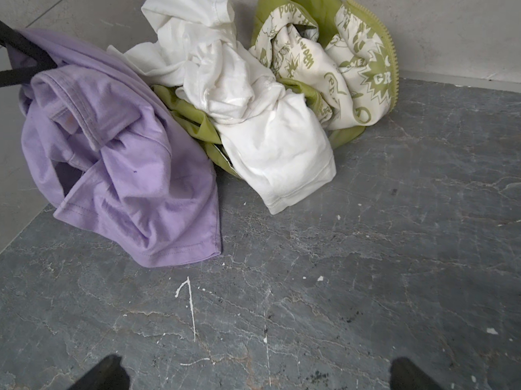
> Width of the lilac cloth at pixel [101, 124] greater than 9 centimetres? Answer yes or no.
yes
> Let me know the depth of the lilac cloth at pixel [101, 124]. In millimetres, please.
Maybe 238 millimetres.
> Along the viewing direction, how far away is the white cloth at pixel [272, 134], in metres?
About 0.276 metres from the camera.
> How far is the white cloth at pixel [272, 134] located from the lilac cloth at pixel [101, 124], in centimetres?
It comes to 15.7 centimetres.
